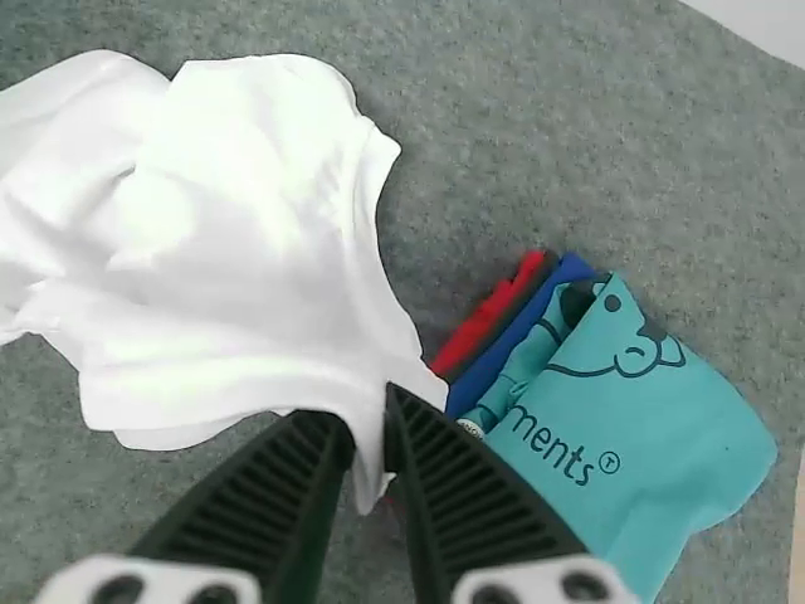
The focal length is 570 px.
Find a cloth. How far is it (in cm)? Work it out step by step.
Position in the image: (642, 446)
Endpoints: (550, 362), (717, 522)
Span in pixels = sqrt((717 - 550)^2 + (522 - 362)^2) = 231 px
True span: about 11.9 cm
Depth = focal length * true span / span in pixels = 570 * 11.9 / 231 = 29.4 cm
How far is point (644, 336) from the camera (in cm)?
30.6
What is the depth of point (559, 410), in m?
0.29
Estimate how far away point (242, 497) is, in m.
0.09
